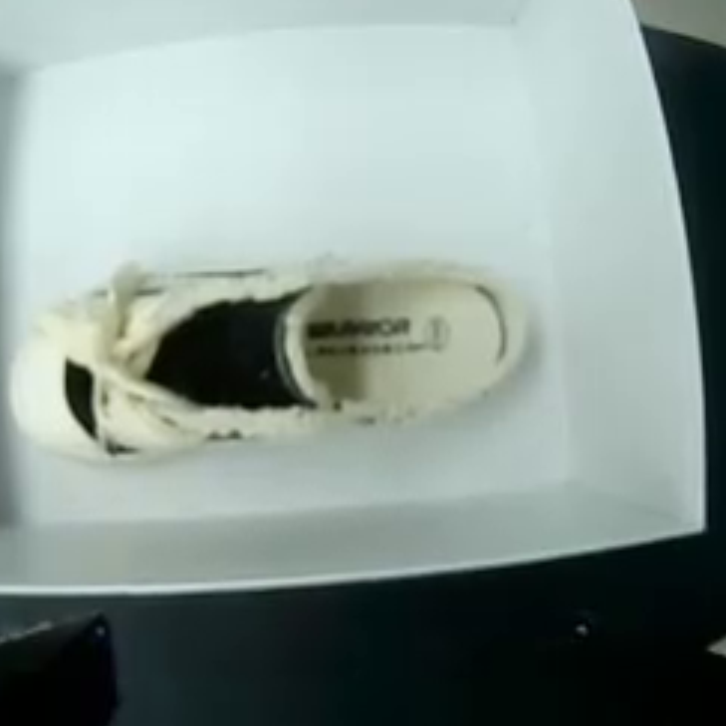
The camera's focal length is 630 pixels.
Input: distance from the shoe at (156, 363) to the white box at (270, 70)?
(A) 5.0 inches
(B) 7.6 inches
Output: (B)
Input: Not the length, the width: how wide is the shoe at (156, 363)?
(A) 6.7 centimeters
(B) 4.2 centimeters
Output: (A)
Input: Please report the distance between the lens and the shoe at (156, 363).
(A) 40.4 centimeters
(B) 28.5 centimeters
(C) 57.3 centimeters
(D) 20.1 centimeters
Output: (B)
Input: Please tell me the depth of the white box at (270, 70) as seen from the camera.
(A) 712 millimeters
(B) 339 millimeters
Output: (B)
